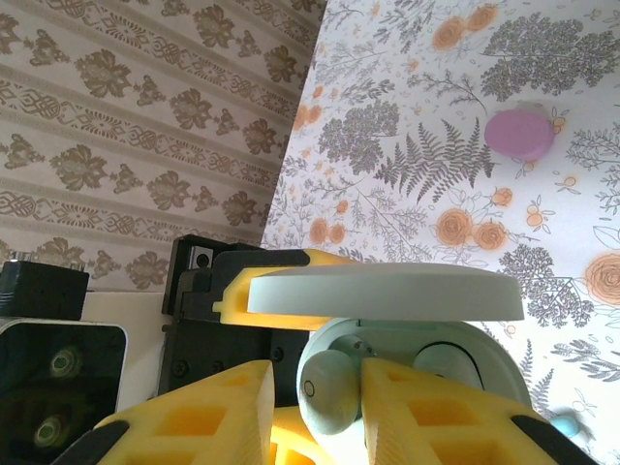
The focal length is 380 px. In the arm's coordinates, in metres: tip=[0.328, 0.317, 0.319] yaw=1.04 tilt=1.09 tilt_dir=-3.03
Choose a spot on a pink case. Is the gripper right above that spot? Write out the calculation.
Pink case: pixel (520, 132)
Spot straight below the gripper: (319, 376)
Offset right in the picture: about -0.018 m (measured parallel to the ground, though from here the point appears right of the landing spot)
Offset up in the picture: about 0.201 m
Picture right, in the arm's axes = (cos(yaw), sin(yaw)) = (cos(1.04), sin(1.04)) = (0.506, 0.862)
Picture up, in the arm's axes = (-sin(yaw), cos(yaw)) = (-0.862, 0.506)
Move = offset right * picture right + offset up * picture up = -0.018 * (0.506, 0.862) + 0.201 * (-0.862, 0.506) = (-0.182, 0.086) m
New position = tip + move = (0.328, 0.317) + (-0.182, 0.086) = (0.146, 0.403) m
Length of the move = sqrt((-0.182)^2 + 0.086^2) = 0.201 m
Lined up (within 0.02 m)? 0.201 >= 0.02, so no
